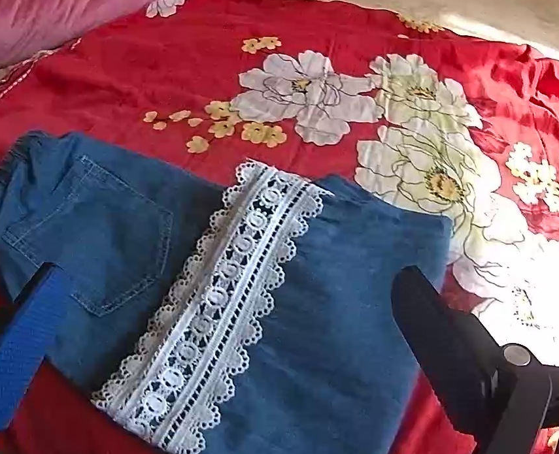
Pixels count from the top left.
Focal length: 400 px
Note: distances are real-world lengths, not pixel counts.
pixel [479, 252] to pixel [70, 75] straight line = 0.496 m
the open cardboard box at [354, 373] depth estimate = open cardboard box not found
